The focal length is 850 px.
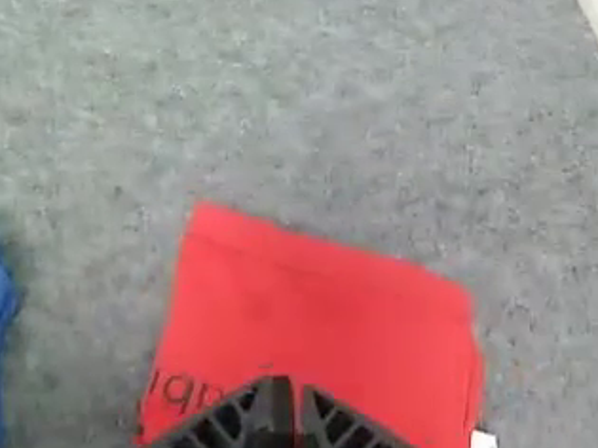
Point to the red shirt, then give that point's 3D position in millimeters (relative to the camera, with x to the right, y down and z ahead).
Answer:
(335, 338), at (16, 52, 385)

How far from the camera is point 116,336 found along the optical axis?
1.257ft

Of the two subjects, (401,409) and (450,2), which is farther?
(450,2)

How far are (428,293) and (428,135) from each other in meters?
0.123

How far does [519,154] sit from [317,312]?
18.8cm

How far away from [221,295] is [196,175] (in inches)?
3.19

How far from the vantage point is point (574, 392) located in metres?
0.440

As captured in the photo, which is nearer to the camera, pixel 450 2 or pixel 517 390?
pixel 517 390

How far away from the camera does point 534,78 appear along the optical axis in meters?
0.536

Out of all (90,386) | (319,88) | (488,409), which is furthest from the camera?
(319,88)

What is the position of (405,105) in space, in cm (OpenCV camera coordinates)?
(6.2, -6.9, 49.5)

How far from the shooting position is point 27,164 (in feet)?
1.342

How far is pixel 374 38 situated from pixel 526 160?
116 millimetres

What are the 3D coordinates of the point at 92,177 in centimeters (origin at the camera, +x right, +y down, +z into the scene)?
(-9.8, -2.2, 41.6)

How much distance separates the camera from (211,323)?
373mm

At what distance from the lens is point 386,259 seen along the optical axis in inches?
15.88

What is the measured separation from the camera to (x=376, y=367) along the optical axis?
38.3cm

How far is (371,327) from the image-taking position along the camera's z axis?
1.276ft
